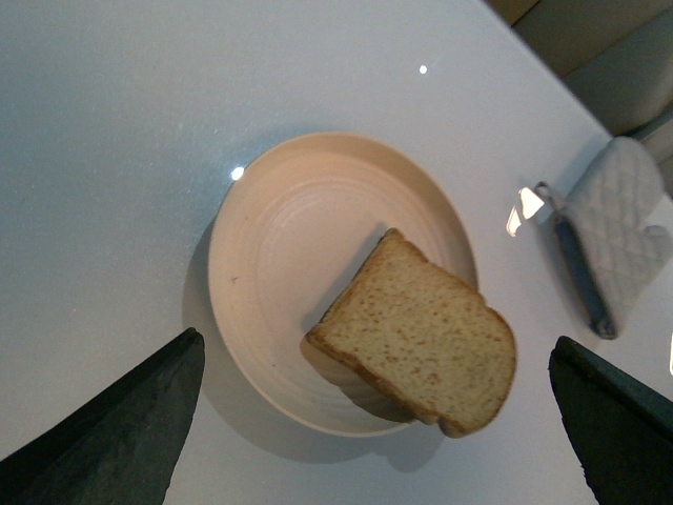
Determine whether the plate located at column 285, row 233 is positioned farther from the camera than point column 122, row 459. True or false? True.
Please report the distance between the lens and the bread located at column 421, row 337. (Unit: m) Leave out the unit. 0.304
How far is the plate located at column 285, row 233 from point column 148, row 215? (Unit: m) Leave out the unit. 0.096
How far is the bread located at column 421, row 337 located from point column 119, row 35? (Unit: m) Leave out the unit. 0.315
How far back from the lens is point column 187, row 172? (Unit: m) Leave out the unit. 0.303
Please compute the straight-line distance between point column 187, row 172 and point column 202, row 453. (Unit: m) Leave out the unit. 0.191
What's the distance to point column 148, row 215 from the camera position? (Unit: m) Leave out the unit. 0.284
